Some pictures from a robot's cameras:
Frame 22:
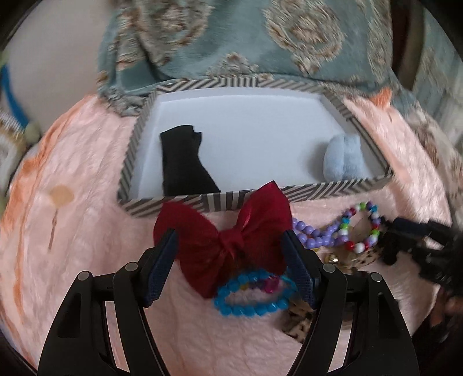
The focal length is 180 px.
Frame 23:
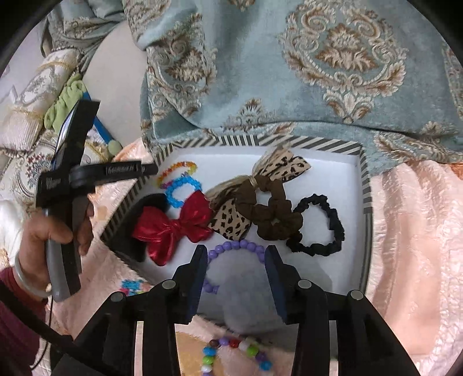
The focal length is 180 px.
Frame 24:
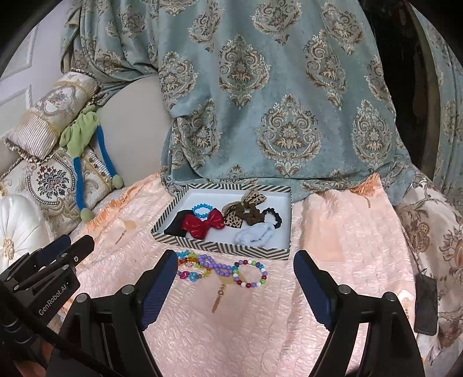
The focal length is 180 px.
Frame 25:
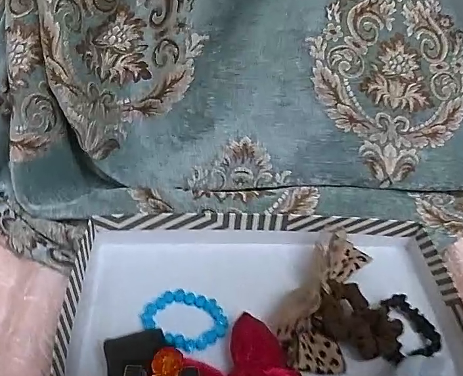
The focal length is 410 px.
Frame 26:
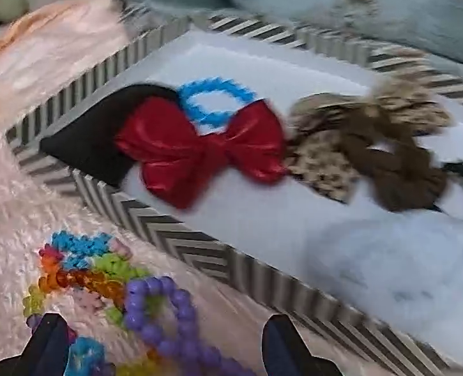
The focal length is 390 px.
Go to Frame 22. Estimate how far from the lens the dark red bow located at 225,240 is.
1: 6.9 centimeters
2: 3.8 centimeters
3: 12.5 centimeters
3

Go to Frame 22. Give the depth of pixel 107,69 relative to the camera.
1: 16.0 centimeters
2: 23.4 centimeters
2

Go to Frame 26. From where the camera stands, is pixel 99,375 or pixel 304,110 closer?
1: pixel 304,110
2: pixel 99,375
2

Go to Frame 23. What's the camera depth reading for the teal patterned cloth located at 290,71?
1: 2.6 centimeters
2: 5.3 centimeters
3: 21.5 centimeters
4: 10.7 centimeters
3

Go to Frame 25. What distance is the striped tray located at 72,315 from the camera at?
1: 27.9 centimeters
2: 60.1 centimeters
1

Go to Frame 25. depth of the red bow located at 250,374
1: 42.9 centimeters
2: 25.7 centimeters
2

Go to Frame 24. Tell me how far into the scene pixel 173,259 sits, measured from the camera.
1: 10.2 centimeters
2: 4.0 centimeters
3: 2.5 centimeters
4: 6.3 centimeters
1

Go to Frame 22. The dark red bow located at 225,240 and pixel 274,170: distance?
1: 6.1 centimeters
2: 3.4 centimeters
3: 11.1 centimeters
3

